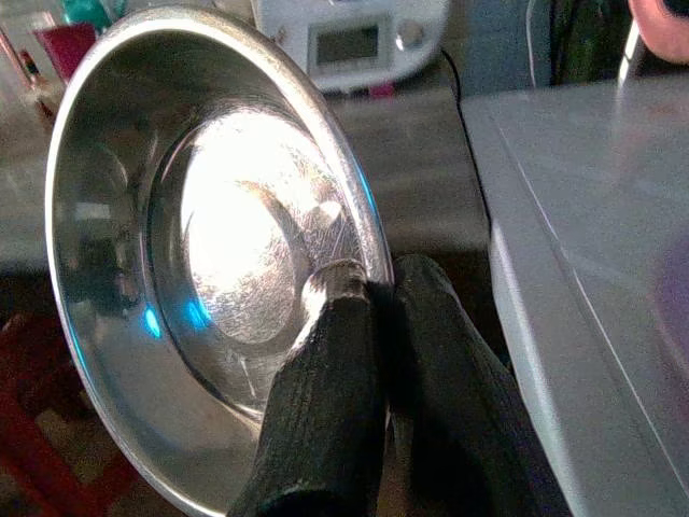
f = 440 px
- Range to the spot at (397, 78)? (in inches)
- Around 22.7 inches
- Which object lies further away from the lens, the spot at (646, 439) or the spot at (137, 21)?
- The spot at (646, 439)
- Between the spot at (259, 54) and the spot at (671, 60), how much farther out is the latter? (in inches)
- Around 15.3 inches
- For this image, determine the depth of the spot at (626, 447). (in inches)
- Around 5.5 inches
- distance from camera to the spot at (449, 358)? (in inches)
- Around 2.5 inches
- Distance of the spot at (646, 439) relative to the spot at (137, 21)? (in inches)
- Around 7.5 inches
